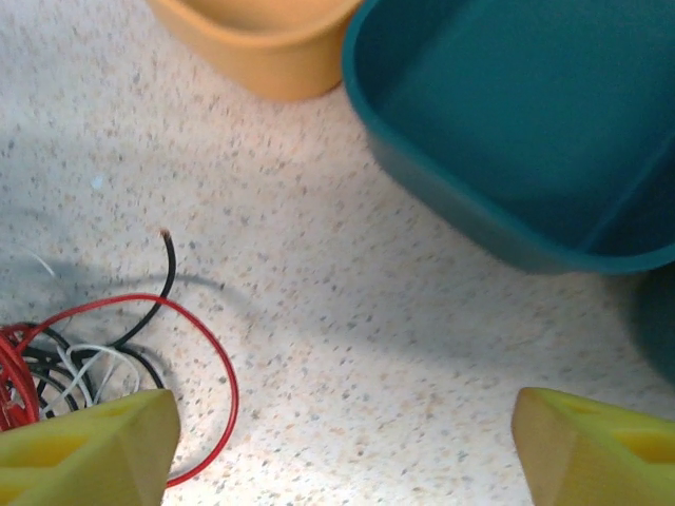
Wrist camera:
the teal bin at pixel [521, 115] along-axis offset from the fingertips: 17 cm
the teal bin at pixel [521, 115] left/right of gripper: Right
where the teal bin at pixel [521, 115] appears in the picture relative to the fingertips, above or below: Above
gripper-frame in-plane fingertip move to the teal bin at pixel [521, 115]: Right 10 cm, then up 4 cm
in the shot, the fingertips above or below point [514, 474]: Above
